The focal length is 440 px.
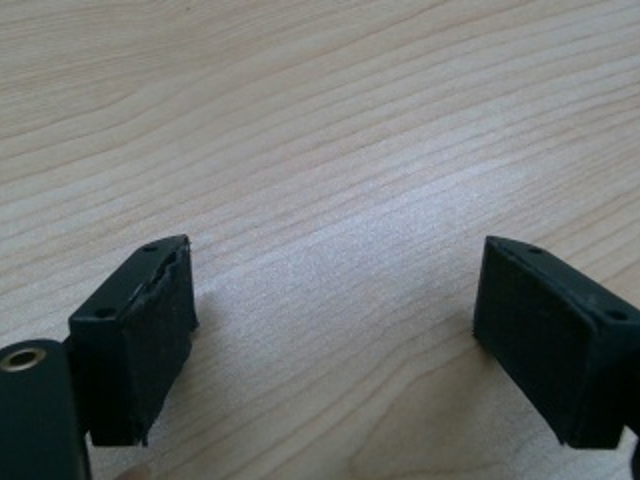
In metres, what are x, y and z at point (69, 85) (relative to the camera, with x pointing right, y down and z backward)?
(-0.086, -0.053, -0.142)

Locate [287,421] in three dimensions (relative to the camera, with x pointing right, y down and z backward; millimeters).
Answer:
(-7, 40, -95)

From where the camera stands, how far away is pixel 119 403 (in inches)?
2.59

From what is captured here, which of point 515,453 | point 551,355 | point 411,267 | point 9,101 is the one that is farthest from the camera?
point 9,101

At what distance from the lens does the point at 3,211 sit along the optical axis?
0.12 meters

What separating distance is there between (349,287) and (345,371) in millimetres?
21

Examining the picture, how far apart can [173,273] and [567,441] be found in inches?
2.81

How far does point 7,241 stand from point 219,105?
0.244ft

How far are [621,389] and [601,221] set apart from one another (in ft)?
0.24

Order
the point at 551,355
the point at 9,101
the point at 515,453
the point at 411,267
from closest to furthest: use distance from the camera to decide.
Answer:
the point at 551,355 → the point at 515,453 → the point at 411,267 → the point at 9,101

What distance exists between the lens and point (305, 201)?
0.12 meters

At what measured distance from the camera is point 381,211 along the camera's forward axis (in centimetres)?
12.3

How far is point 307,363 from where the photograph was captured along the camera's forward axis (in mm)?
102

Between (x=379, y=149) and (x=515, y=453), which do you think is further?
(x=379, y=149)

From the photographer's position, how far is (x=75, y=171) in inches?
4.91

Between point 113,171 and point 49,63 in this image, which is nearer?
point 113,171

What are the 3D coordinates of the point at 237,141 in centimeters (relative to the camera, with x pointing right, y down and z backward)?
(-2.6, -3.1, -13.4)

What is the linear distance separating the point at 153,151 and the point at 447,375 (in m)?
0.10

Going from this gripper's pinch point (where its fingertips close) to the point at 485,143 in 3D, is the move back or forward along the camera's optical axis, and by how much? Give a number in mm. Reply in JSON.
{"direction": "forward", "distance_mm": 24}

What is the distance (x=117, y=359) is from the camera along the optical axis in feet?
0.21

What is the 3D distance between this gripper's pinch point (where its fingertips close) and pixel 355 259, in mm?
8

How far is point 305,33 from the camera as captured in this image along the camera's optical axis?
16.0 centimetres

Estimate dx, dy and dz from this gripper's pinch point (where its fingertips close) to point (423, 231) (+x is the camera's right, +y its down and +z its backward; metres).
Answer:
(0.026, -0.010, -0.007)

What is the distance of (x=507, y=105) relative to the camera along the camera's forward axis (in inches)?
5.76

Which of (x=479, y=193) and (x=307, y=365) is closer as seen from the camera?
(x=307, y=365)

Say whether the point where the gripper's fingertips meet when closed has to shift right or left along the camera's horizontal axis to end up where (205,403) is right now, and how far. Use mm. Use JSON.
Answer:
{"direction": "left", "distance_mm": 28}

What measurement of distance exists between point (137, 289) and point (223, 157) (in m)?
0.07
